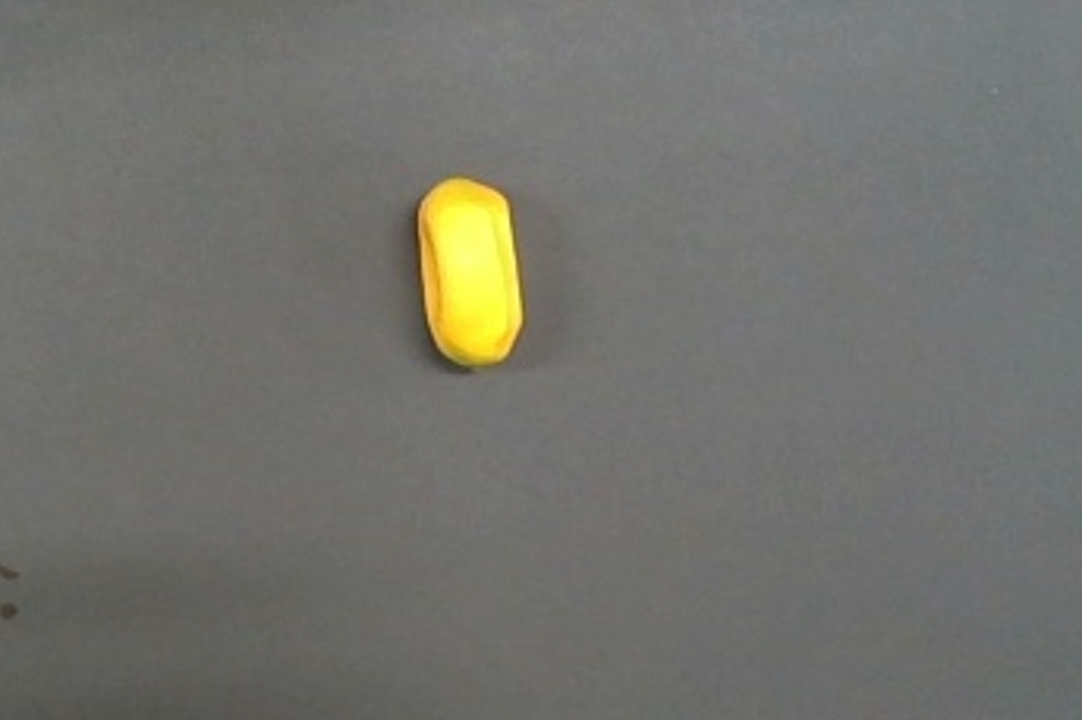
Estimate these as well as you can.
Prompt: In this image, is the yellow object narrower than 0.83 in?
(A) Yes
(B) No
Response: (B) No

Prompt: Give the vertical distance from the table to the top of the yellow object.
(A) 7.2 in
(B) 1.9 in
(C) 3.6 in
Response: (B) 1.9 in

